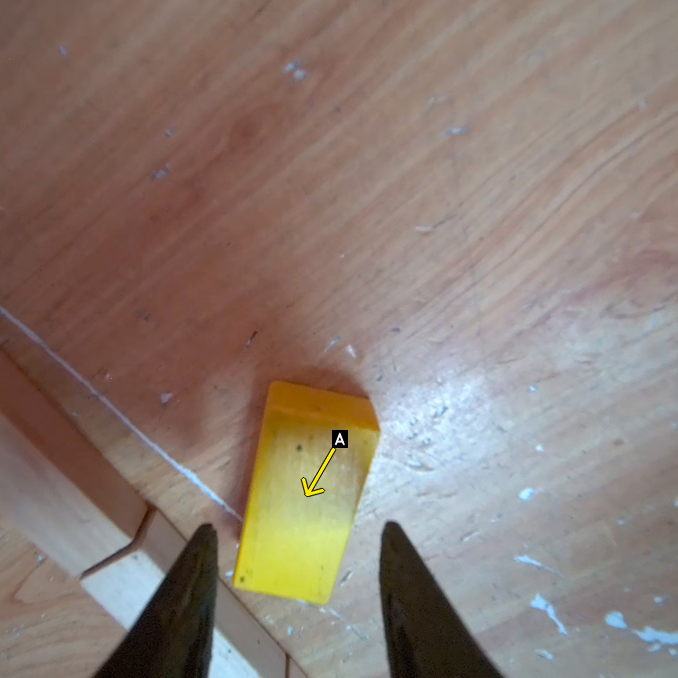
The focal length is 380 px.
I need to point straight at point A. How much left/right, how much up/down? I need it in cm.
right: 0.3 cm, then up: 0.6 cm
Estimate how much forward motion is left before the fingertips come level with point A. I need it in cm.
0.9 cm
